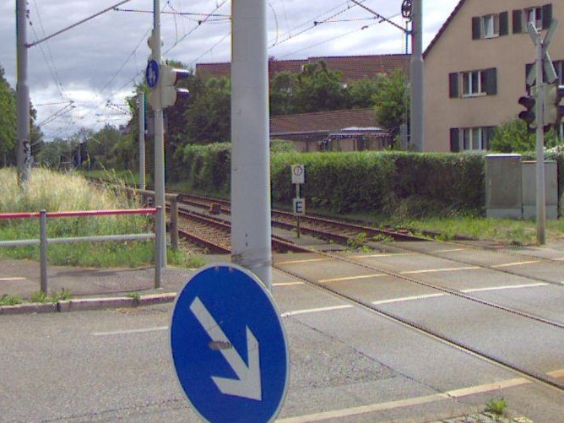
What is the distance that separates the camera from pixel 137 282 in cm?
1004

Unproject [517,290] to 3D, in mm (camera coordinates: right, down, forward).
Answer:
(2694, 874, 10639)

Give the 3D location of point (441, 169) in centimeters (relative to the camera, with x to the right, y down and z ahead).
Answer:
(399, -107, 2281)

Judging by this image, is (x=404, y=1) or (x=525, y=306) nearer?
(x=525, y=306)

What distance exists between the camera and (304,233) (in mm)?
19369

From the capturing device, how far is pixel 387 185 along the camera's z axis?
24.4 m

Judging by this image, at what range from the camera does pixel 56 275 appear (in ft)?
33.6

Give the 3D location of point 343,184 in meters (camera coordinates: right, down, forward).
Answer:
(1.84, -0.84, 27.46)

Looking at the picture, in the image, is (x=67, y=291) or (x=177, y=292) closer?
(x=67, y=291)

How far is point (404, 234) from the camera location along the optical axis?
777 inches

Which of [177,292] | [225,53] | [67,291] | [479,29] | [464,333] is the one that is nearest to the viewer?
[225,53]

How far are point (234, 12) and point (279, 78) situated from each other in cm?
6645

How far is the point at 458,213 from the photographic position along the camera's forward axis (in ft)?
69.6

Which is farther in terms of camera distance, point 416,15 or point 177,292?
point 416,15

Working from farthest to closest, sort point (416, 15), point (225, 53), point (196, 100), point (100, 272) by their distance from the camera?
point (196, 100)
point (416, 15)
point (100, 272)
point (225, 53)

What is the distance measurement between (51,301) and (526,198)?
15.0 meters

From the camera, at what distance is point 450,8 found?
46.6 metres

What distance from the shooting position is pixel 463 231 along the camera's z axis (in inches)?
762

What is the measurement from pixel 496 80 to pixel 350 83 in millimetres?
27065

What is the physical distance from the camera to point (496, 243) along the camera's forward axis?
650 inches

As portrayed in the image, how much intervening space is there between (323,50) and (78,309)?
240 feet

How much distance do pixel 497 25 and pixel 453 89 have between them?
3.88 meters

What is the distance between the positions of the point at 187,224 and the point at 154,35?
11106 millimetres
